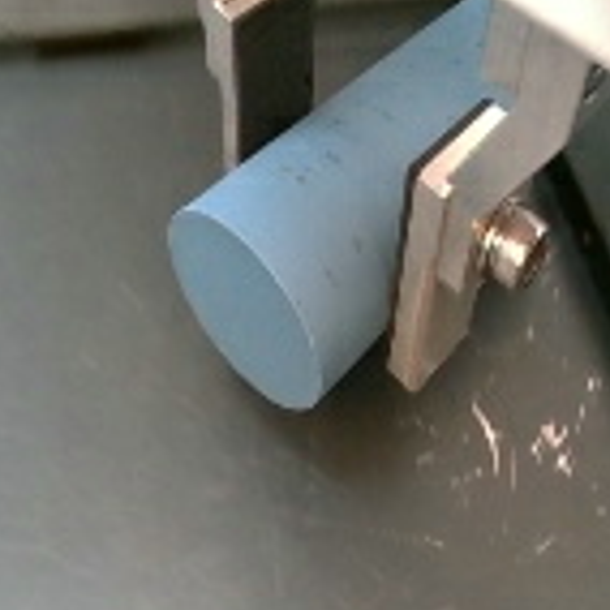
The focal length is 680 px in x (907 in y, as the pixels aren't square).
Input: How far away does the point at [320, 436] sit from the point where this was shot?
(A) 72.3cm (B) 33.0cm (C) 158.8cm (D) 15.0cm
Output: D
Input: What's the depth to the point at [169, 496]?
(A) 30.2cm (B) 14.1cm
Output: B
Input: Give me the depth of the point at [491, 393].
(A) 15.8cm (B) 28.7cm
Output: A
Input: What's the range from the camera to the point at [405, 212]?
(A) 11.8cm (B) 6.1cm
Output: A
Input: So how far away from us is the point at [341, 393] in this picture?
(A) 15.7cm (B) 32.2cm (C) 66.1cm
Output: A
Input: How far back from the lens is the point at [324, 418]?
(A) 8.3cm (B) 15.3cm
Output: B
Input: How far is the point at [96, 182] from where the picture was taken?
(A) 48.4cm (B) 12.5cm (C) 30.8cm (D) 19.6cm
Output: D
